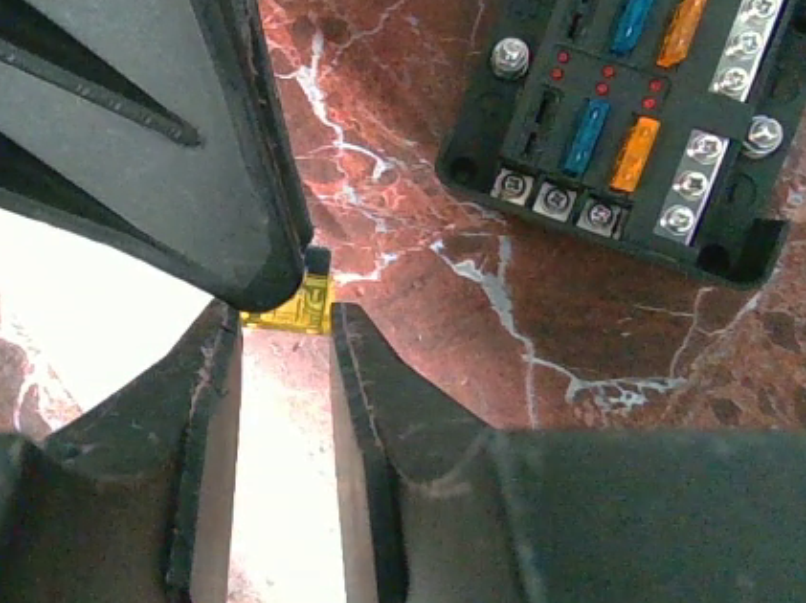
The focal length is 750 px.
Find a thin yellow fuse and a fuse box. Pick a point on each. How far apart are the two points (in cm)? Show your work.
Thin yellow fuse: pixel (636, 152), depth: about 19.0 cm
Fuse box: pixel (636, 98), depth: about 19.8 cm
Offset across the image: about 1.5 cm
Depth offset = 19.8 - 19.0 = 0.8 cm
Straight-line distance = sqrt(offset across the image^2 + depth offset^2) = sqrt(1.5^2 + 0.8^2) = 1.7 cm
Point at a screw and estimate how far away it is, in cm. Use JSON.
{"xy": [512, 54], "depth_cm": 20.7}
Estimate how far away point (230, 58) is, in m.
0.117
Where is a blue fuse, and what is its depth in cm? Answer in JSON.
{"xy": [630, 22], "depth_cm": 19.2}
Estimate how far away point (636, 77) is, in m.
0.198
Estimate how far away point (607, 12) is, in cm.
20.0
